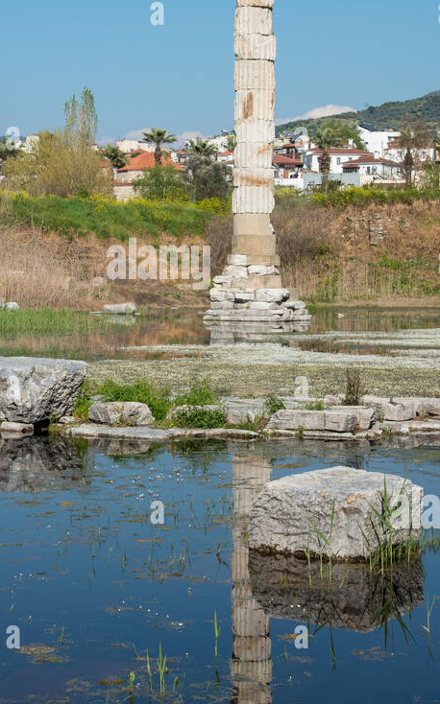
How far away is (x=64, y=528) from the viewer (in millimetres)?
7474

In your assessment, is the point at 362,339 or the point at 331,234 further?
the point at 331,234

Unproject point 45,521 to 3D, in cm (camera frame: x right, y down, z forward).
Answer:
(-115, 111, 766)

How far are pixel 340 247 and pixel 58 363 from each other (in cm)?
3559

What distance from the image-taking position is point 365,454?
10.0m

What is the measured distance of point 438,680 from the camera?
5020 mm

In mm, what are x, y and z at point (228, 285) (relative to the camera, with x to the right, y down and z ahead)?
(194, -1603, 28010)

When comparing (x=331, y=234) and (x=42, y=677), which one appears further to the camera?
(x=331, y=234)

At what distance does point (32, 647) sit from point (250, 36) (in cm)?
2410

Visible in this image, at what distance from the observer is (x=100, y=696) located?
4794 mm

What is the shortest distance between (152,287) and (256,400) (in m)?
25.4

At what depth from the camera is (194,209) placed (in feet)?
157

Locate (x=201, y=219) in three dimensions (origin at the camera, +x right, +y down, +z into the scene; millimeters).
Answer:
(-755, -5377, 47047)

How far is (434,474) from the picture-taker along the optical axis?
920 cm

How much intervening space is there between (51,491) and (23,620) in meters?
2.88

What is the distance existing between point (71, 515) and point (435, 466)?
3.23 meters

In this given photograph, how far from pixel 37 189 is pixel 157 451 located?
50.7m

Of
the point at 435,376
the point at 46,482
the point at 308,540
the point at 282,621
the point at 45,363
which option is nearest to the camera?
the point at 282,621

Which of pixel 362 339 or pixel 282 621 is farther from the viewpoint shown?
pixel 362 339

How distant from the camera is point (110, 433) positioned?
11067 millimetres

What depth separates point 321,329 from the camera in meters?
26.7

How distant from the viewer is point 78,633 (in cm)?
553

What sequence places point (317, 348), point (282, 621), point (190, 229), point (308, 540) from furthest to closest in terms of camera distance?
point (190, 229)
point (317, 348)
point (308, 540)
point (282, 621)
